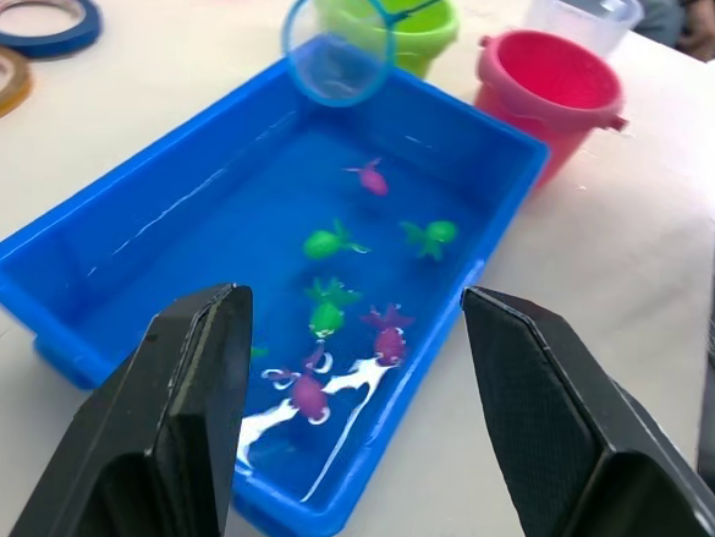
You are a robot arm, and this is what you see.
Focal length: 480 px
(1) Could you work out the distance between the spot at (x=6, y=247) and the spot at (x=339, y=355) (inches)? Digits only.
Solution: 6.4
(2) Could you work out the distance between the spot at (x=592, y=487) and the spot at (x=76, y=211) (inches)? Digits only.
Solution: 9.0
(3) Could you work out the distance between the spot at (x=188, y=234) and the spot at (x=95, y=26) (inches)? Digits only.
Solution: 11.0
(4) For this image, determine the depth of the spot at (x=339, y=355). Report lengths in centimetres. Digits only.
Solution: 26.1
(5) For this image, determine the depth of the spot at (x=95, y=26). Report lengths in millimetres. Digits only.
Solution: 425
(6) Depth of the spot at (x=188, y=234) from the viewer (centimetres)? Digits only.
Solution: 29.0
